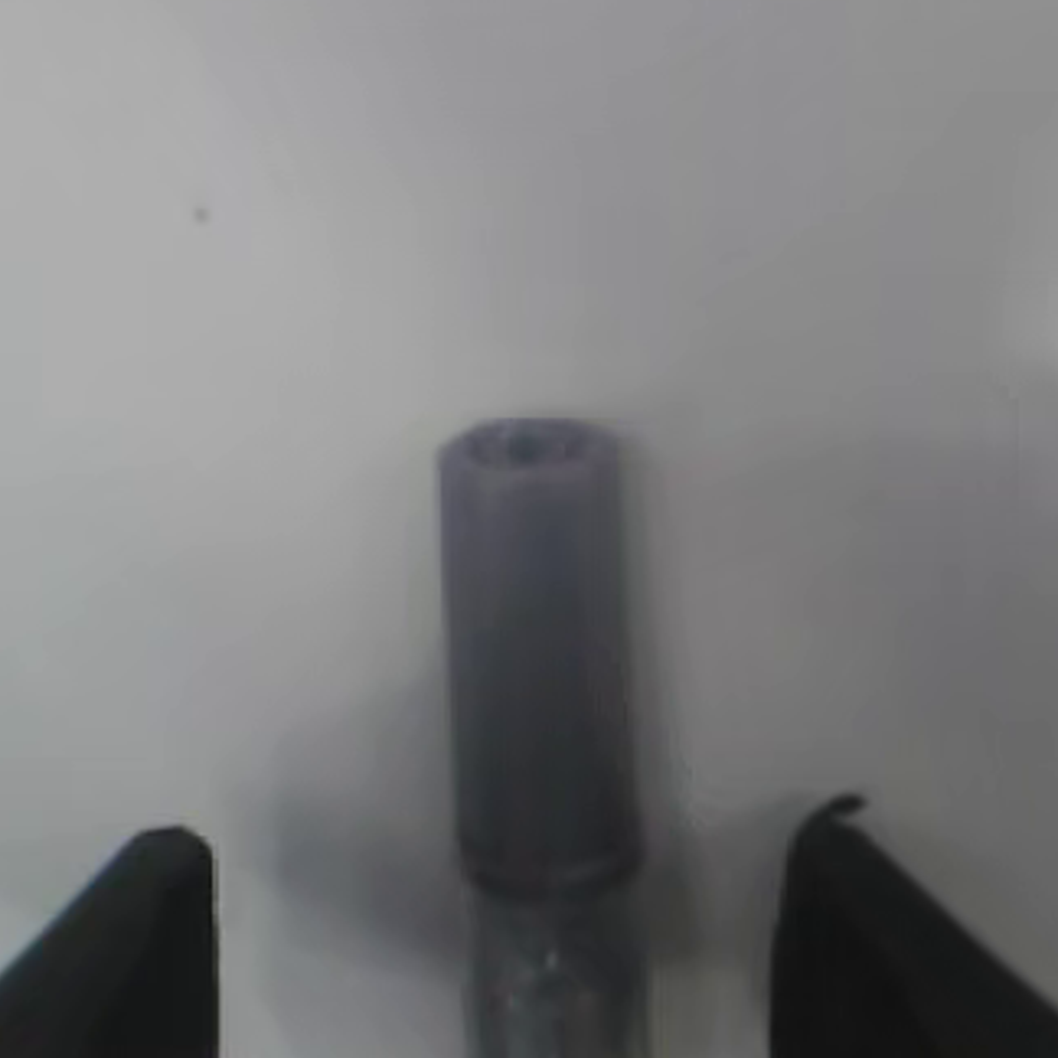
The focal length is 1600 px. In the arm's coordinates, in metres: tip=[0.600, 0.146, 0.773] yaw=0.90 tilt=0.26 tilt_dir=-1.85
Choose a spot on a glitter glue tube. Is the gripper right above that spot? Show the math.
Glitter glue tube: at (543, 873)
Going straight down, the gripper lands at: (491, 945)
Offset right in the picture ≈ 0.004 m
Offset up in the picture ≈ 0.011 m
Picture right, in the arm's axes = (cos(yaw), sin(yaw)) = (cos(0.90), sin(0.90)) = (0.622, 0.783)
Picture up, in the arm's axes = (-sin(yaw), cos(yaw)) = (-0.783, 0.622)
Move = offset right × picture right + offset up × picture up = 0.004 × (0.622, 0.783) + 0.011 × (-0.783, 0.622) = (-0.006, 0.010) m
Target = tip + move = (0.600, 0.146) + (-0.006, 0.010) = (0.594, 0.156) m
Length of the move = √((-0.006)² + 0.010²) = 0.012 m
Lined up (within 0.02 m)? 0.012 < 0.02, so yes
